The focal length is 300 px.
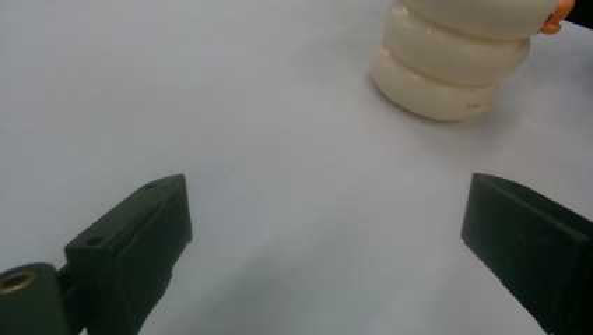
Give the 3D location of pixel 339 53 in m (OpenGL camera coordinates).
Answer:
(0.040, 0.108, -0.285)

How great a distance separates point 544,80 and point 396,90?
20.7cm

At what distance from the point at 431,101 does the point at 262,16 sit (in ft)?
0.66

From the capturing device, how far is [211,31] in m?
0.28

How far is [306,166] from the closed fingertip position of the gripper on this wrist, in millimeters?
71

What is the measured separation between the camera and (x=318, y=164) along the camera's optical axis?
18.7 cm

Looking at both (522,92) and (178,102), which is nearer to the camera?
(178,102)

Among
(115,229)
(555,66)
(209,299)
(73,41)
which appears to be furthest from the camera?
(555,66)

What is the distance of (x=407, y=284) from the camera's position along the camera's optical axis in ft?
0.47

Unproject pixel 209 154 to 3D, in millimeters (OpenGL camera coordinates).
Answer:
(-52, 8, -179)

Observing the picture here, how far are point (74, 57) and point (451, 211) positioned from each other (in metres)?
0.28

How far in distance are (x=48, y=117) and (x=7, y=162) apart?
3.6 cm

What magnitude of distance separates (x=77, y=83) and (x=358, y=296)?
0.22 metres

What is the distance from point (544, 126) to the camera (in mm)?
252

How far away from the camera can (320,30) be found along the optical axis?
12.39 inches

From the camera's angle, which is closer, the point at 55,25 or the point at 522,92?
the point at 55,25

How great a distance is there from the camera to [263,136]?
196mm

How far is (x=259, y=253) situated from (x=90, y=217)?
0.270 ft

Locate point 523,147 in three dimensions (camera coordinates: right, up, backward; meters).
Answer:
(0.172, 0.016, -0.228)

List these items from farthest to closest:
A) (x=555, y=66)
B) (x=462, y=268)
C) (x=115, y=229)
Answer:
1. (x=555, y=66)
2. (x=462, y=268)
3. (x=115, y=229)

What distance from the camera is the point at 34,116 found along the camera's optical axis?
0.18 m

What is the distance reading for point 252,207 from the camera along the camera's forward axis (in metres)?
0.16

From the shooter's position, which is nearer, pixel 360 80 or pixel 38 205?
pixel 38 205

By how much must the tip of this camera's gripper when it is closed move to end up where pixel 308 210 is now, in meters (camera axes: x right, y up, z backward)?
(-0.003, -0.015, -0.050)

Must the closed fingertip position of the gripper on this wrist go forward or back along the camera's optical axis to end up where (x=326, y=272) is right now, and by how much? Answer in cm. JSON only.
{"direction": "forward", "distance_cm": 2.8}

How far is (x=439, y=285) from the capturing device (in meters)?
0.14

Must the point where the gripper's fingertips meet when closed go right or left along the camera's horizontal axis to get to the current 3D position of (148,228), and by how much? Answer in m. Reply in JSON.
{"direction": "left", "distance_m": 0.043}
